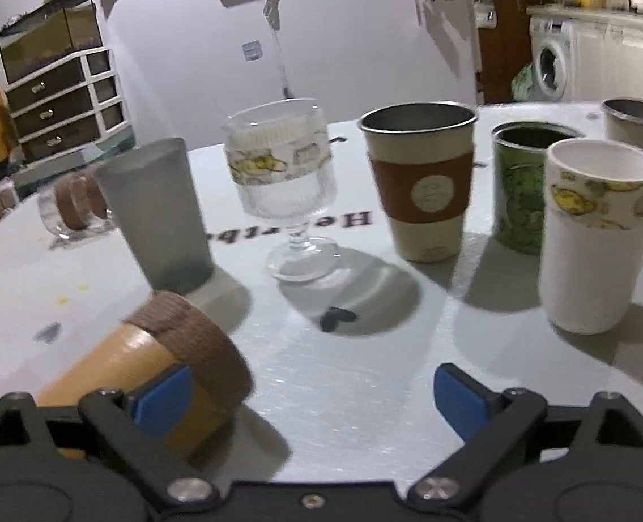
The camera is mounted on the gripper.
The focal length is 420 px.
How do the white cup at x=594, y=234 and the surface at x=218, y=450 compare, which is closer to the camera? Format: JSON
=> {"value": "white cup at x=594, y=234"}
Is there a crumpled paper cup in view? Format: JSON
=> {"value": false}
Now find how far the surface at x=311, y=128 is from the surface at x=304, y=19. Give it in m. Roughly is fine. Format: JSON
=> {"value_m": 1.06}
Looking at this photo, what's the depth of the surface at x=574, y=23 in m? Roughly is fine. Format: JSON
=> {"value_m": 1.95}
